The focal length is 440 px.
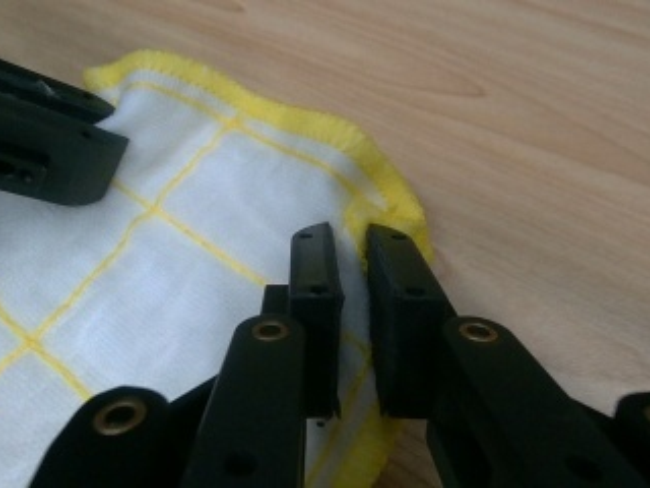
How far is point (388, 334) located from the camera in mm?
76

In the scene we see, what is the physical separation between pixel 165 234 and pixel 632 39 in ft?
0.542

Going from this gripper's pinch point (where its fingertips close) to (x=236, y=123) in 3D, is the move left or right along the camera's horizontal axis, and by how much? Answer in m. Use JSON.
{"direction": "left", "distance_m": 0.028}

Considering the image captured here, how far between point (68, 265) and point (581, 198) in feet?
0.446

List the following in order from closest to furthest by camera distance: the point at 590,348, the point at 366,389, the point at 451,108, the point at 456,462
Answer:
the point at 456,462, the point at 366,389, the point at 590,348, the point at 451,108

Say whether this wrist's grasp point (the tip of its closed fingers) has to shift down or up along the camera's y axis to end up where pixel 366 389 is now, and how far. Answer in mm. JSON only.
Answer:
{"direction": "down", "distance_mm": 22}

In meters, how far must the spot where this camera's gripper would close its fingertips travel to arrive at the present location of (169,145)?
0.056

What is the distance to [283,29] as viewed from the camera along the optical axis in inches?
6.52

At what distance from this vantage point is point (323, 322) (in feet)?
0.243

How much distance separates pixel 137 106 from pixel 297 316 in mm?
84

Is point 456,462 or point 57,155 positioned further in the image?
point 57,155

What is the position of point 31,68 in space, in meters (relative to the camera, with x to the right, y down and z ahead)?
(-0.113, -0.068, 0.164)

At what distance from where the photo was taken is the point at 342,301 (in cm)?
7.5

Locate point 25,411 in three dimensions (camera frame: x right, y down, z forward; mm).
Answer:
(-61, 34, 86)

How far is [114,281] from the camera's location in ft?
0.322

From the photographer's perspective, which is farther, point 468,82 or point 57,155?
point 468,82

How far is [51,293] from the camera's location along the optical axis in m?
0.097

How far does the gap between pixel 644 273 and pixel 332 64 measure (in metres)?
0.114

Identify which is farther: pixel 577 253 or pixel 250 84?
pixel 250 84

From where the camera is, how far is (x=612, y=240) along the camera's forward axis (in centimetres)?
12.1

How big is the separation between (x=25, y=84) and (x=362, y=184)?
80 millimetres

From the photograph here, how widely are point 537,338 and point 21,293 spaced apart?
0.402 ft

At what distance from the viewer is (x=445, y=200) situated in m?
0.128

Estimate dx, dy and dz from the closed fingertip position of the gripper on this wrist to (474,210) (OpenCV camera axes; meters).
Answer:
(0.039, -0.016, 0.014)

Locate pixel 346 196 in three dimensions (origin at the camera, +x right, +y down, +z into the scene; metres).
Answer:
(0.005, -0.011, 0.102)

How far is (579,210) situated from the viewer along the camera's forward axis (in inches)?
4.93

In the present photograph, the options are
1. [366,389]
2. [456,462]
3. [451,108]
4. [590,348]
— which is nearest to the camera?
[456,462]
